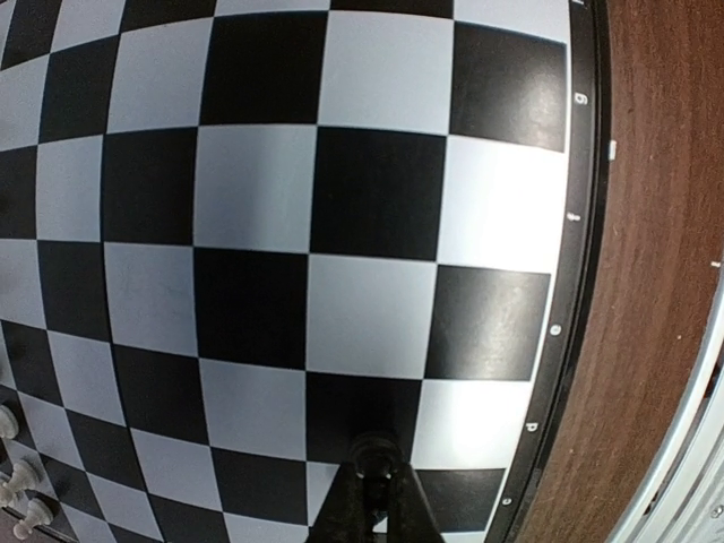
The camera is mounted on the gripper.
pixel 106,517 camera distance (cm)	12.0
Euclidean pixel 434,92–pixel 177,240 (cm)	7.6
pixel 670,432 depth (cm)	12.5
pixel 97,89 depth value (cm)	8.3
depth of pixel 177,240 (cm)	9.2
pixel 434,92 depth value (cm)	8.4
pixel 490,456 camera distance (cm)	10.5
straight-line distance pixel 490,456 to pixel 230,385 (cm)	8.1
